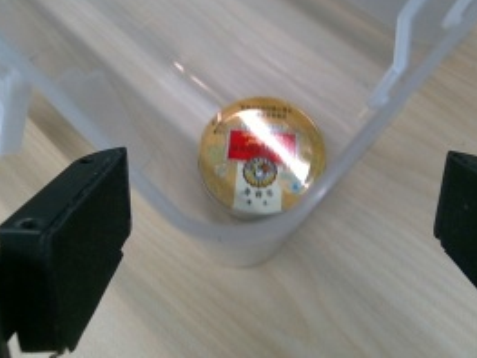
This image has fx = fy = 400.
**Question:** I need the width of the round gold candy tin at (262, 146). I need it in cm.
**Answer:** 6.5 cm

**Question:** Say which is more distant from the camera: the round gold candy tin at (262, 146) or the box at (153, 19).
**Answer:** The box

